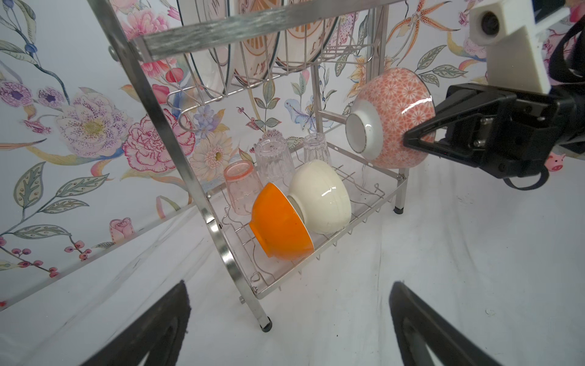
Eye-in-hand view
I need the orange bowl located at (277, 225) at the red-patterned bowl located at (393, 105). Do I move it left or right in the picture?
right
Say the robot moves its gripper 10 cm forward in the direction it's pointing. Would the fingertips end up past where they'd be level with the orange bowl located at (277, 225)? Return a boolean.
false
Which vertical direction, in this photo, should the gripper move to put distance between itself and the red-patterned bowl located at (393, 105)?
down
